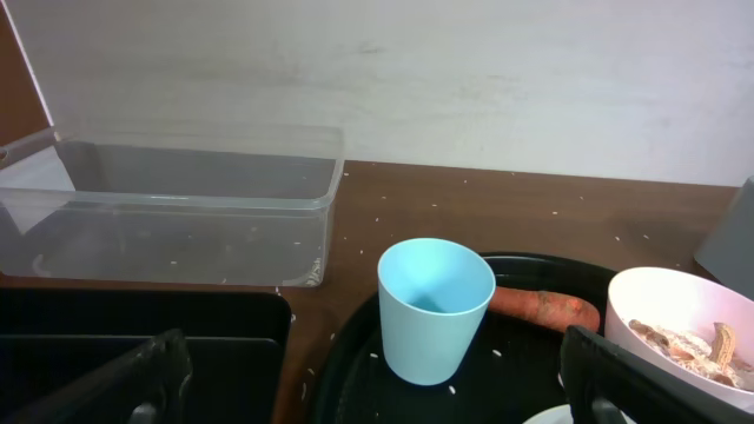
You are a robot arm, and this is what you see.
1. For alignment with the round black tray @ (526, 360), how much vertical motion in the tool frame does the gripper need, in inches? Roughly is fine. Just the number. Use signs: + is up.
-6
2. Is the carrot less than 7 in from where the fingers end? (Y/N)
N.
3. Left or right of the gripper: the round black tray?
right
